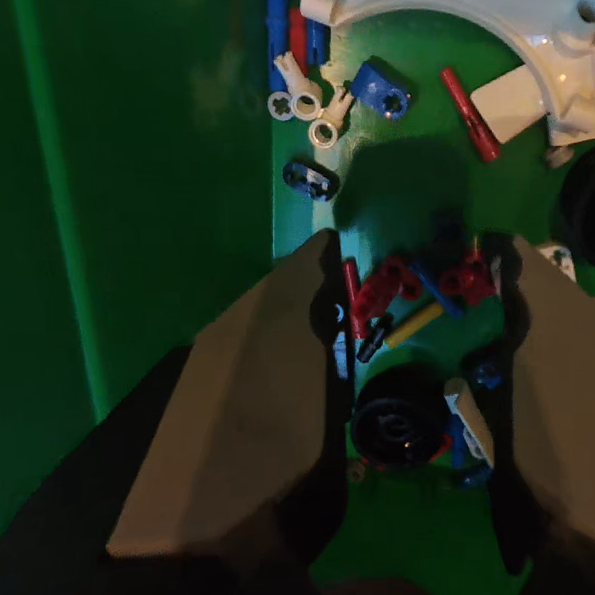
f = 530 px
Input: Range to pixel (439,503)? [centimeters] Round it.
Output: 19 centimeters
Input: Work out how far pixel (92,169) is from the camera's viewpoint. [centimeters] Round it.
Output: 9 centimeters
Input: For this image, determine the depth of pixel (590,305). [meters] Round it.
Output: 0.09 meters
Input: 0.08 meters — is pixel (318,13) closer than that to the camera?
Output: no
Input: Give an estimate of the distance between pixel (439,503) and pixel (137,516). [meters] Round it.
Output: 0.15 meters
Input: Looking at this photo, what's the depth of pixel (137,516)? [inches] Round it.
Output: 3 inches
